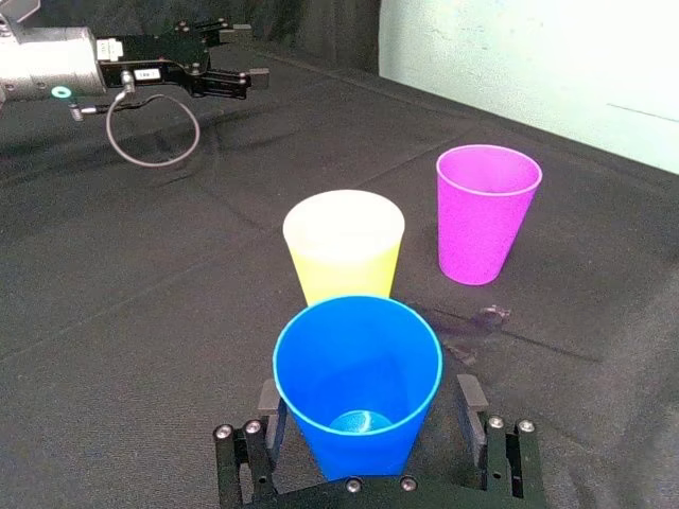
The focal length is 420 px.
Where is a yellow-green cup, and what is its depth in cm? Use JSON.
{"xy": [343, 233], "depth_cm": 24.5}
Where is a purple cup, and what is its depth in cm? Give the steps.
Location: (489, 182)
Opposite edges: (489, 145), (489, 281)
Size in the image = 281 − 145 = 136 px
Actual size ≈ 9.3 cm
Depth = focal length × actual size / size in the image = 420 × 9.3 / 136 = 28.7 cm
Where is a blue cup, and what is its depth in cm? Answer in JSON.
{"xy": [359, 360], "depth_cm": 20.5}
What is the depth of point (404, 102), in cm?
56.1
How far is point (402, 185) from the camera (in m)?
0.403
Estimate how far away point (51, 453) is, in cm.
21.6
